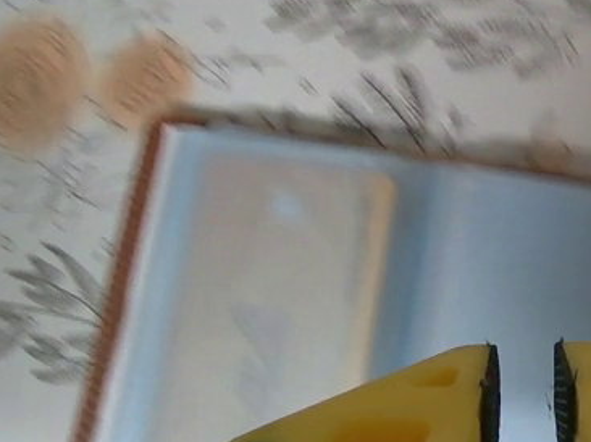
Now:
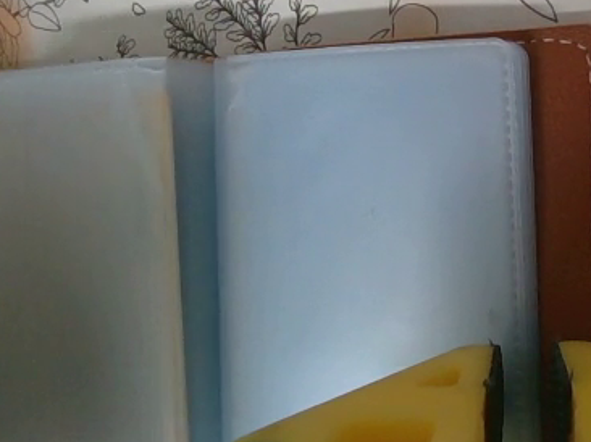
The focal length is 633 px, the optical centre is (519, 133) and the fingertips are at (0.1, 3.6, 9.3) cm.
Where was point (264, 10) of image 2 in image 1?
[427, 116]
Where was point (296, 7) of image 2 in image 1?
[456, 120]
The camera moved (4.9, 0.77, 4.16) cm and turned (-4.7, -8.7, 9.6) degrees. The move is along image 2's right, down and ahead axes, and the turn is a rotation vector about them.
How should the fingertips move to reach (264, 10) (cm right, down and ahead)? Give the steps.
In image 1: (427, 116)
Lens distortion: small
With the camera's turn undone = (427, 116) rotated by (4.7, 8.7, -9.6) degrees = (517, 72)
Shift in x = 517 − 264 = 253 px
Pixels from centre = 517 − 519 = -2 px
Depth = (focal length × move right − pixels from centre × move ahead) / shift = (633 × 4.9 − (-2) × 4.16) / 253 = (3101.7 − (-8.32)) / 253 = 3110.02 / 253 = 12.3 cm
Right of the camera = (x − centre x) × depth / focal length = (264 − 519) × 12.3 / 633 = -5.0 cm
Down from the camera = (y − centre y) × depth / focal length = (10 − 133) × 12.3 / 633 = -2.4 cm
Offset = (right, down, depth) − fingertips = (-5.0, -2.4, 12.3) − (0.1, 3.6, 9.3) = (-5.1, -6.0, 3.0) cm
Between the fingers? no
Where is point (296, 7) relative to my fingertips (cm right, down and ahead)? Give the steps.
In image 1: (456, 120)
Lens distortion: small
With the camera's turn undone = (456, 120) rotated by (4.7, 8.7, -9.6) degrees = (546, 71)
Shift in x = 546 − 296 = 250 px
Pixels from centre = 546 − 519 = 27 px
Depth = (focal length × move right − pixels from centre × move ahead) / shift = (633 × 4.9 − 27 × 4.16) / 250 = (3101.7 − 112.32) / 250 = 2989.38 / 250 = 12.0 cm
Right of the camera = (x − centre x) × depth / focal length = (296 − 519) × 12.0 / 633 = -4.2 cm
Down from the camera = (y − centre y) × depth / focal length = (7 − 133) × 12.0 / 633 = -2.4 cm
Offset = (right, down, depth) − fingertips = (-4.2, -2.4, 12.0) − (0.1, 3.6, 9.3) = (-4.3, -6.0, 2.7) cm
Between the fingers? no
